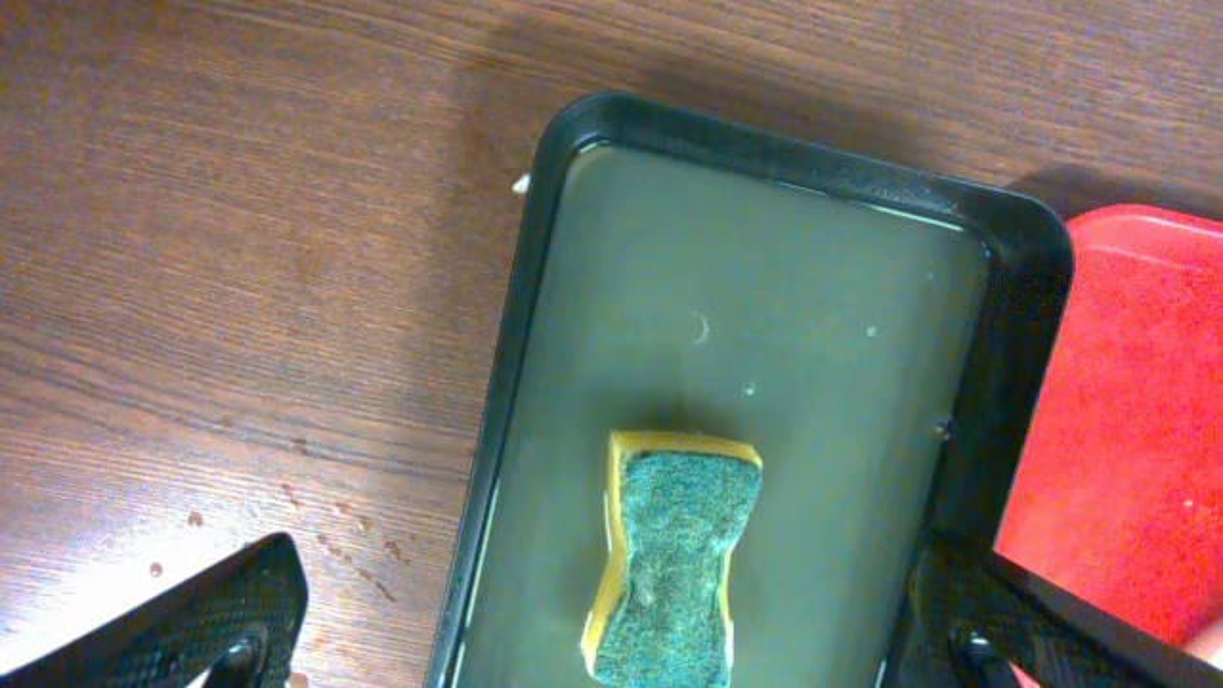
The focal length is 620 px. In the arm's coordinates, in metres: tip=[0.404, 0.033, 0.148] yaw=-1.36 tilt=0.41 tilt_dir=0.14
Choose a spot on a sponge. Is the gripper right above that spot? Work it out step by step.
Sponge: at (681, 495)
Where the gripper would land: (599, 411)
Offset right in the image: about 0.029 m
Offset up in the image: about -0.027 m
Image right, in the arm's axes = (cos(yaw), sin(yaw)) = (cos(-1.36), sin(-1.36)) = (0.209, -0.978)
Image up, in the arm's axes = (-sin(yaw), cos(yaw)) = (0.978, 0.209)
Move = offset right * image right + offset up * image up = 0.029 * (0.209, -0.978) + (-0.027) * (0.978, 0.209) = (-0.020, -0.034) m
Target = tip + move = (0.404, 0.033) + (-0.020, -0.034) = (0.384, -0.001) m
Distance to move = sqrt((-0.020)^2 + (-0.034)^2) = 0.039 m
Lined up (within 0.02 m)? 0.039 >= 0.02, so no
